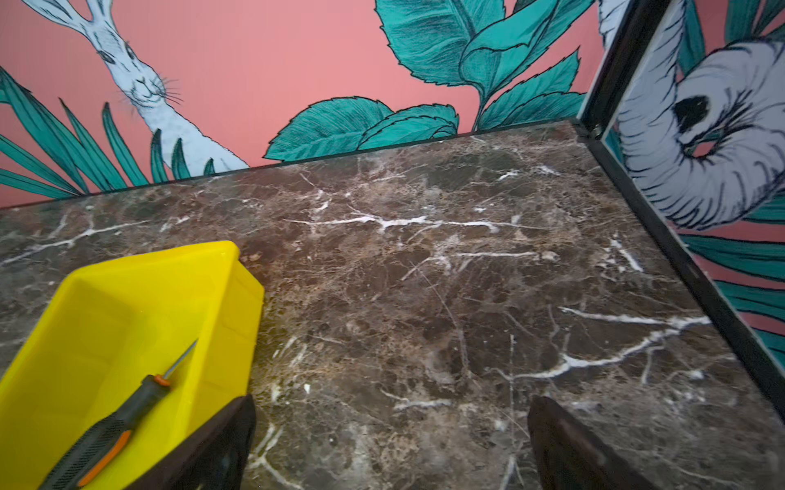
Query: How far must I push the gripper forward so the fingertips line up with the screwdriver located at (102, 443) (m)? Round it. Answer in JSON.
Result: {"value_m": 0.08}
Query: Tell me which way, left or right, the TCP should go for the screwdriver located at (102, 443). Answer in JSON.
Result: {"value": "left"}
